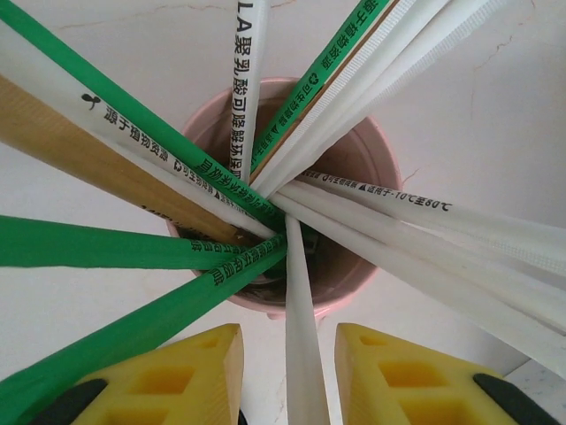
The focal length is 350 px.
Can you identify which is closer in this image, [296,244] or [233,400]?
[233,400]

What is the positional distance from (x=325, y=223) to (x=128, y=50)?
196 mm

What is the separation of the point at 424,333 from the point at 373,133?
0.587 ft

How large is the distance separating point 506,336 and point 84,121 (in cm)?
11.9

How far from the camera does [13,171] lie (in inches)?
8.57

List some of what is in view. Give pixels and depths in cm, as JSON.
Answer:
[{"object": "pink cup", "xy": [371, 164], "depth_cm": 15.5}]

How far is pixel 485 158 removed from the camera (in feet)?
0.954

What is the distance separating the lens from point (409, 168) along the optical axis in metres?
0.275

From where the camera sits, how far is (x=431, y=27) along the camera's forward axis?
0.108 m

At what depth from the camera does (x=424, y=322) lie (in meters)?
0.260

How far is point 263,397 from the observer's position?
0.230 meters

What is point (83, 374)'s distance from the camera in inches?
2.60

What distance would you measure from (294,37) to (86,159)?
0.792 ft

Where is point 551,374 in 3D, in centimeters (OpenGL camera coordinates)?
(19.1, -11.6, -24.6)

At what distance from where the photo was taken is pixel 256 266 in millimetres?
137

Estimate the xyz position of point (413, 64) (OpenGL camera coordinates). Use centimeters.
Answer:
(4.4, 5.0, -11.6)

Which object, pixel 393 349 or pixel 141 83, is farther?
pixel 141 83

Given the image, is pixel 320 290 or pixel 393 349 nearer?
pixel 393 349
